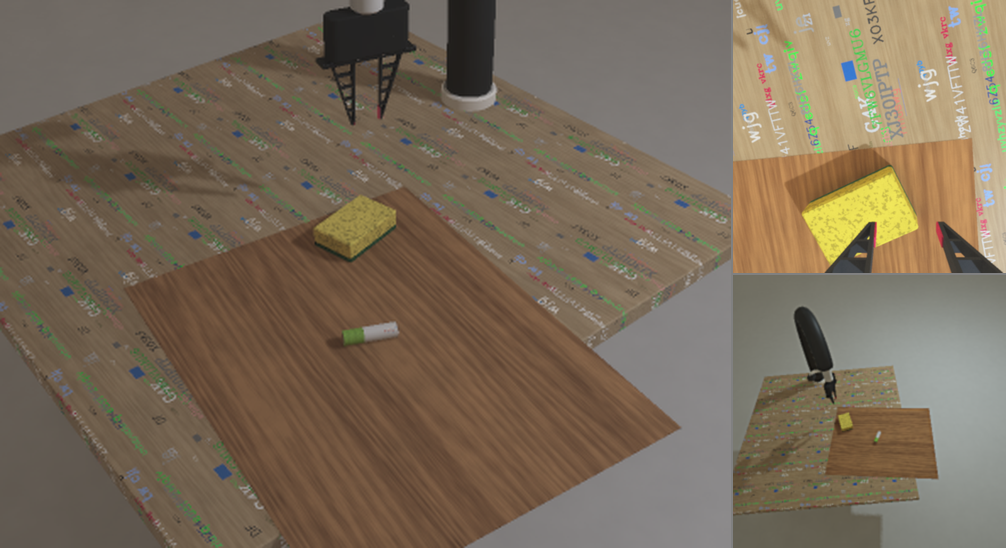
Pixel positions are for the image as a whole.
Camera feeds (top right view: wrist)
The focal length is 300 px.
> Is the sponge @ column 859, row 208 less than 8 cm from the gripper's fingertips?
no
